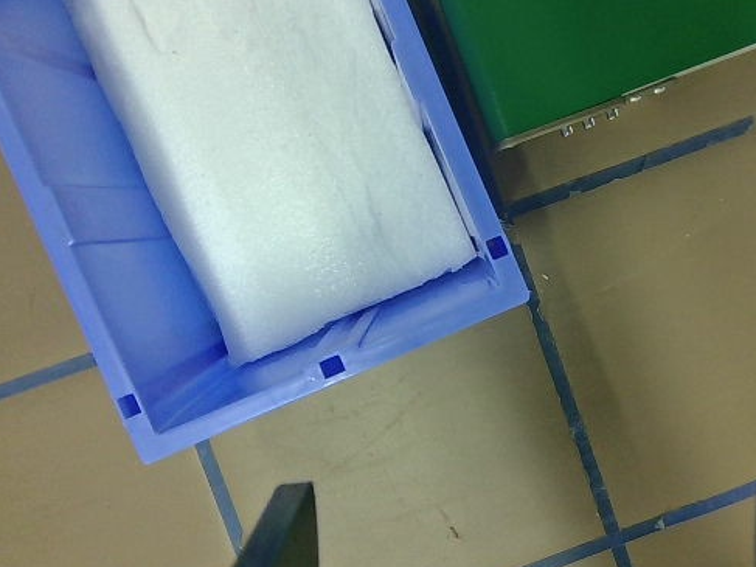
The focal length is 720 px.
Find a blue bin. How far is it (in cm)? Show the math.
Location: (145, 314)
Edge pixels: (26, 200), (417, 33)
Apparent size = √((417 − 26)² + (200 − 33)²) = 425 px
Actual size ≈ 20.2 cm
Depth = focal length × actual size / apparent size = 720 × 20.2 / 425 = 34.2 cm
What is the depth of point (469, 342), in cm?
48.2
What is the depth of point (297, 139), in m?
0.435
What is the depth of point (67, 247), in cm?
33.9
